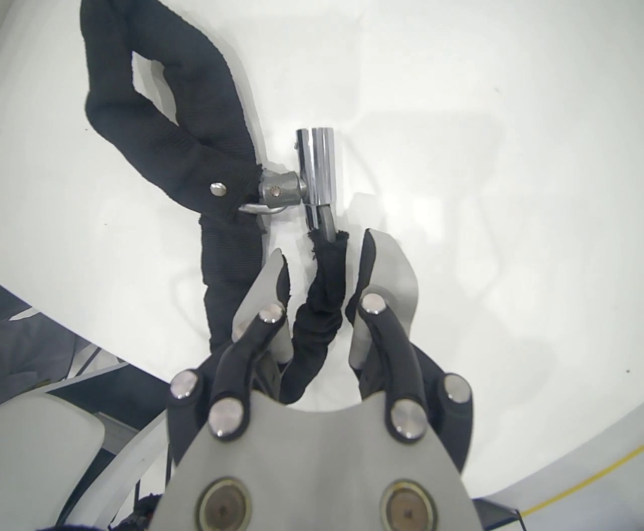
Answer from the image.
The distance between the lens and the lock at pixel (315, 166) is 11.4 cm.
Along the camera's viewing axis, the point at (194, 71) is 10.3 cm out.
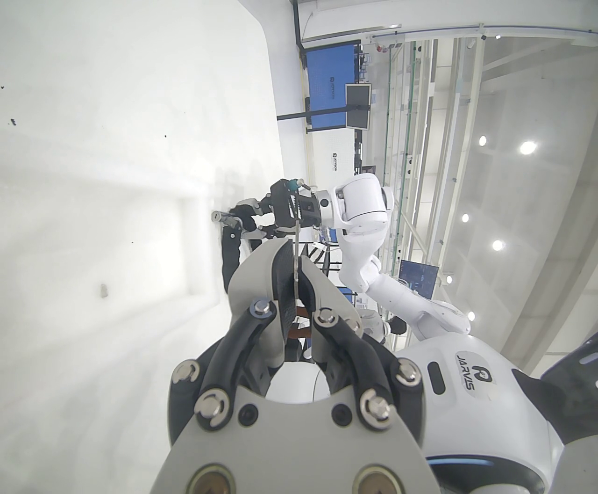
The distance between the lens and the point at (317, 78) is 354.3 cm.
Along the camera's viewing axis, the point at (245, 396) is 6.4 cm out.
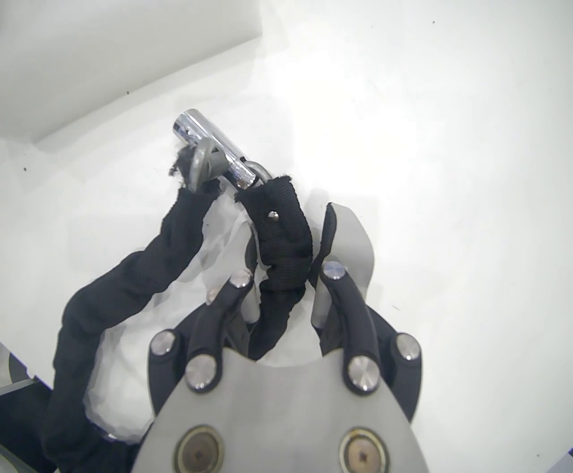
The distance between the lens and the point at (266, 145) is 12.2 cm.
Along the camera's viewing axis, the point at (130, 397) is 14.1 cm out.
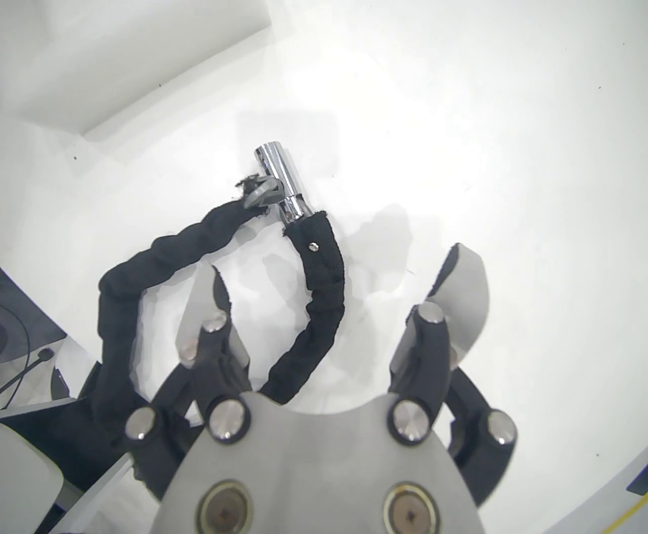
The distance between the lens and the point at (158, 215) is 16.9 cm.
Along the camera's viewing axis, the point at (493, 332) is 18.3 cm out.
